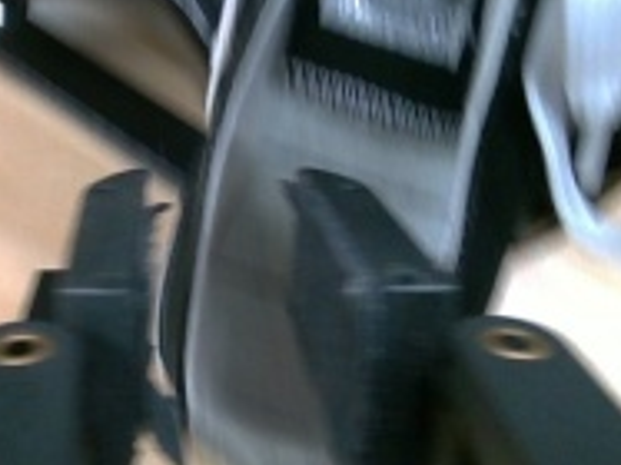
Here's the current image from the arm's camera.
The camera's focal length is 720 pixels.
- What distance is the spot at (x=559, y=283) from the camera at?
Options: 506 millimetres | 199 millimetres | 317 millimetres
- 317 millimetres
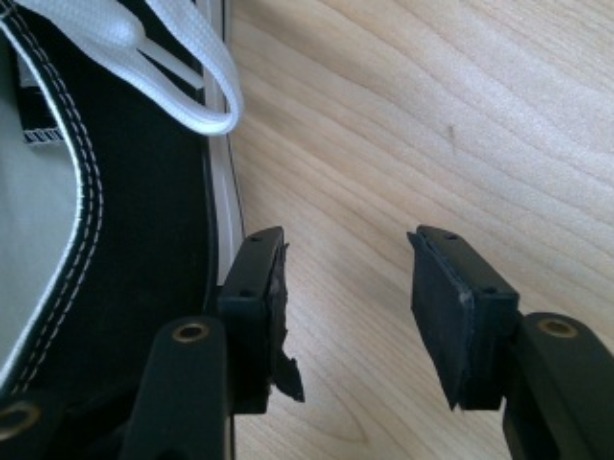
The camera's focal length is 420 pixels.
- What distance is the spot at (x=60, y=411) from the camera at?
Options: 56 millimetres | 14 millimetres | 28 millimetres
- 56 millimetres
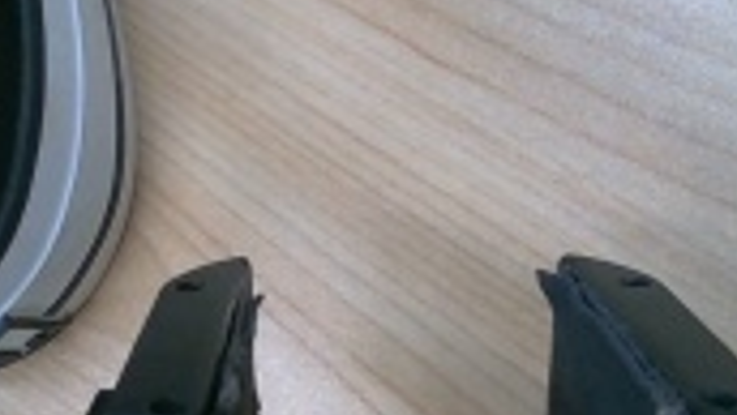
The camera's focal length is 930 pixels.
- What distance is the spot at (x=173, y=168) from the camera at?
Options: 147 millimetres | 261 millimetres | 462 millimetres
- 147 millimetres
